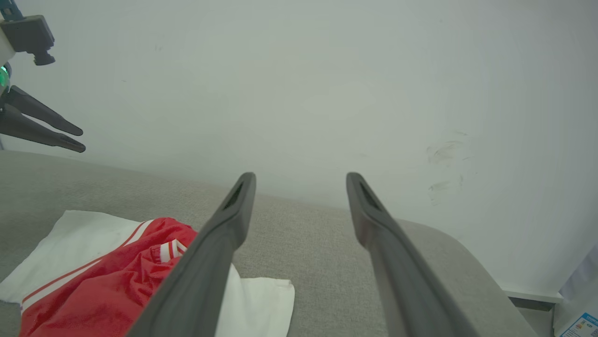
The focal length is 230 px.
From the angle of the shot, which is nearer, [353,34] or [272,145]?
[353,34]

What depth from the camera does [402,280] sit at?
0.06 metres

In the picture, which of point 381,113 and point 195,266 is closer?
point 195,266

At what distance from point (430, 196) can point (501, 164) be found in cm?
18.5

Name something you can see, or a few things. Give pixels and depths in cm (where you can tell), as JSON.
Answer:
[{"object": "plain pale wall", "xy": [299, 93], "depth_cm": 54.6}, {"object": "blue-and-white printed label", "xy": [581, 325]}]

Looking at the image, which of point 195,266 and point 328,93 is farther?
point 328,93

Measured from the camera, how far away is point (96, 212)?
0.32 metres

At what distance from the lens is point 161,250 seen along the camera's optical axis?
0.785ft

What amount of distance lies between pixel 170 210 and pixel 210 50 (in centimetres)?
38.7

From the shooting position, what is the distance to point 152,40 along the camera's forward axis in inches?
21.28

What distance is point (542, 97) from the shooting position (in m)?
0.49

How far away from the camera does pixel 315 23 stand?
1.621ft

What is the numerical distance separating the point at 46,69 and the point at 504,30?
114.9 centimetres

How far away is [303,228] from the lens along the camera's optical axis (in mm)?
368

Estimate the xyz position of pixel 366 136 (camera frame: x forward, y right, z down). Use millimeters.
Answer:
(565, 168, -71)

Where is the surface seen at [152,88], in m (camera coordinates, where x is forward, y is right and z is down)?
(0.580, -0.377, -0.199)

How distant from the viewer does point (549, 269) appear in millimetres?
643

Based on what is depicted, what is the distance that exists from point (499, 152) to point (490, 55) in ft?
0.76
